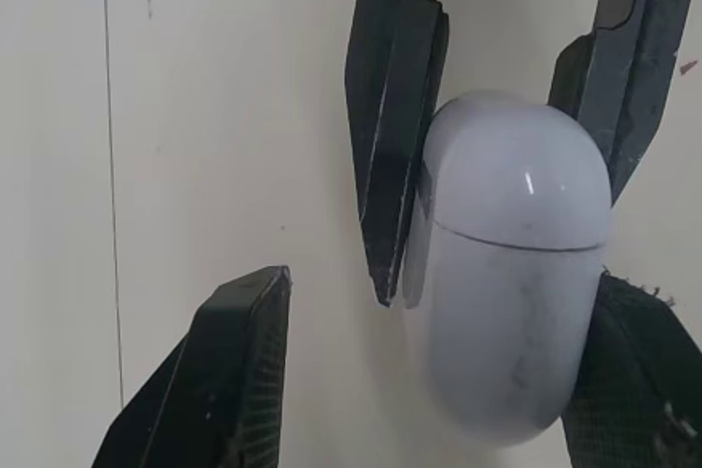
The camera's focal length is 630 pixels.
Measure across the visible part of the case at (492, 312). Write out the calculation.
Physical span ≈ 4.3 cm
Opposite edges: (469, 431), (534, 104)
Span in pixels = √((534 − 469)² + (431 − 104)²) = 333 px
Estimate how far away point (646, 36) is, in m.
0.099
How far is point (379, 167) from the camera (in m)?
0.102
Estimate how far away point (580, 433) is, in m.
0.080
